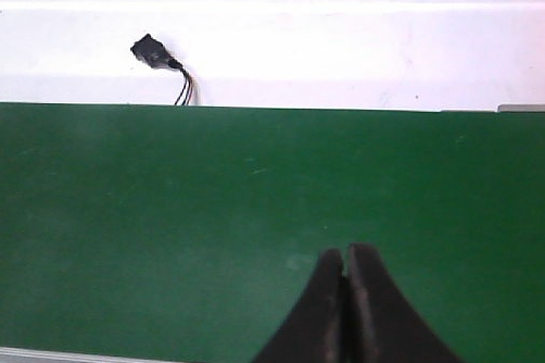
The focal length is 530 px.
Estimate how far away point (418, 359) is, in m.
0.072
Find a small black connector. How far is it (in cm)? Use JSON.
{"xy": [148, 49], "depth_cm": 42.8}
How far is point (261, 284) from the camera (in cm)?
26.7
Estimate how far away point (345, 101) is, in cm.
39.9
